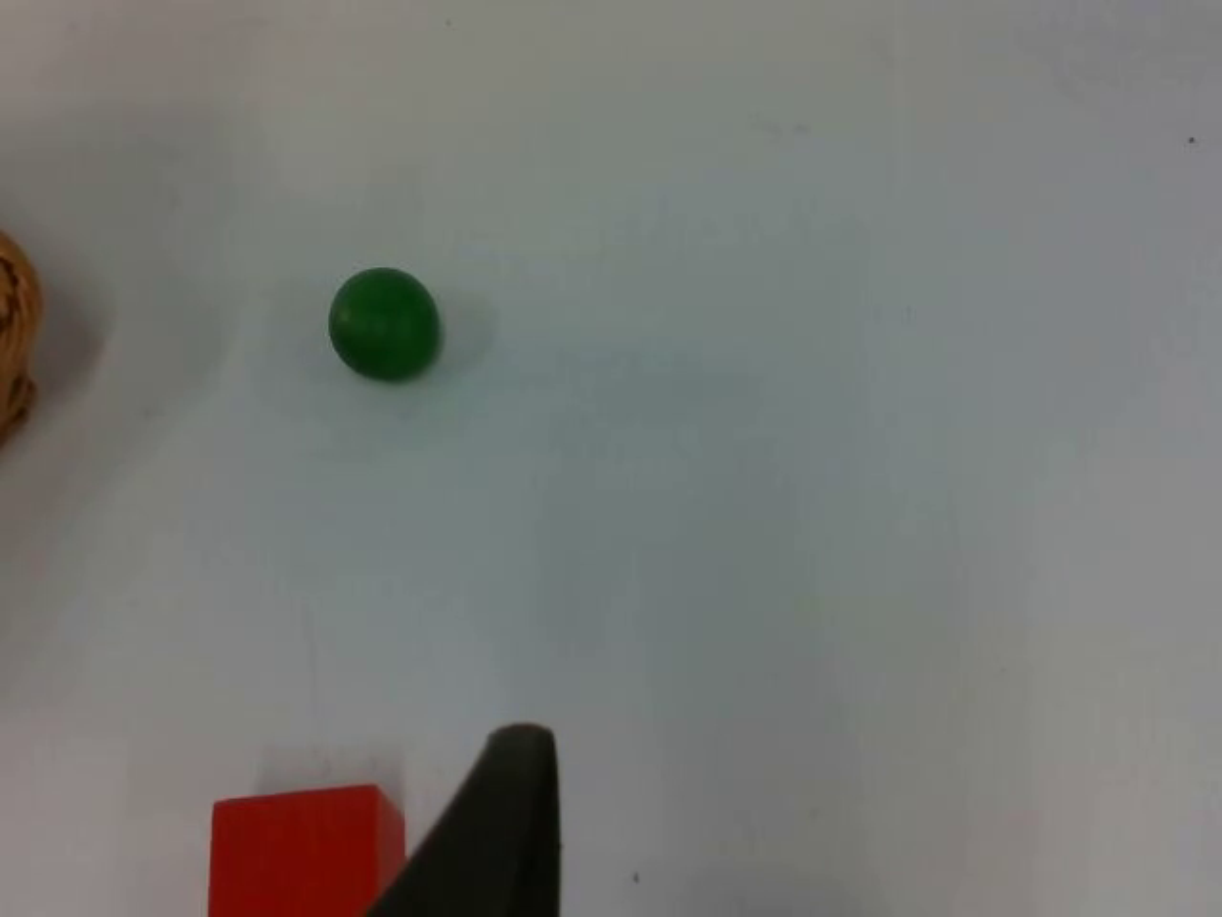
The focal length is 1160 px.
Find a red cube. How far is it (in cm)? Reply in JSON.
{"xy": [319, 851], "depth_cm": 34.3}
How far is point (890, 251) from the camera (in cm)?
50.7
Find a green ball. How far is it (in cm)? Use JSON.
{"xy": [384, 314], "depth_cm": 45.3}
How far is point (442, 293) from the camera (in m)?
0.50
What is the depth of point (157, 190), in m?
0.53
